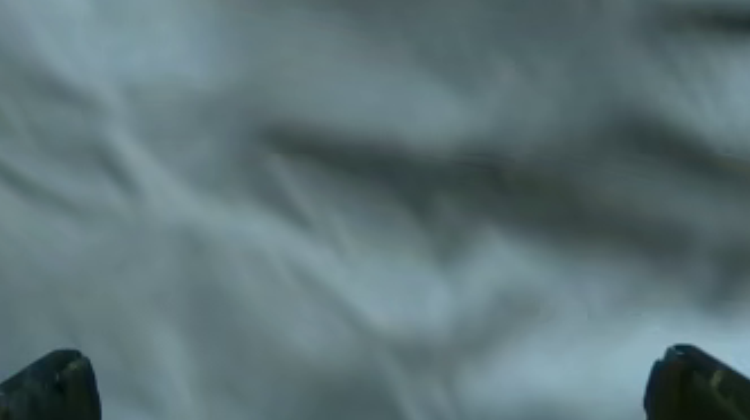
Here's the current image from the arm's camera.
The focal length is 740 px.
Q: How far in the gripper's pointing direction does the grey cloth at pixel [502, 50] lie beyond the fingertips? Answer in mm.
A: Looks like 143 millimetres.
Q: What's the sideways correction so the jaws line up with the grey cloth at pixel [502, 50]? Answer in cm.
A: From here, 3.9 centimetres to the right.
